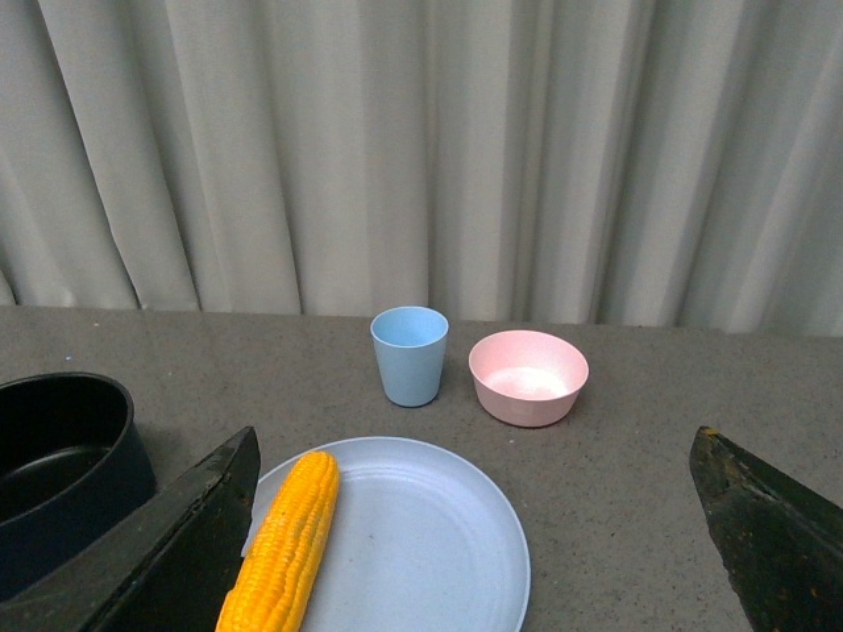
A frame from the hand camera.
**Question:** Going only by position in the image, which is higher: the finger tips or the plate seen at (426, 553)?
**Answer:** The finger tips.

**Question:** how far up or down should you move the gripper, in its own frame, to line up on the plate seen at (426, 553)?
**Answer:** Down 27 cm.

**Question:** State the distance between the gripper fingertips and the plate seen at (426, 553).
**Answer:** 32 cm.

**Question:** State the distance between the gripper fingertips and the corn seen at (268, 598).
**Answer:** 27 cm.

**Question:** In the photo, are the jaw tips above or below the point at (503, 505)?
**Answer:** Above.

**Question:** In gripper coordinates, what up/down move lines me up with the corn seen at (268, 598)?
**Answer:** Down 22 cm.

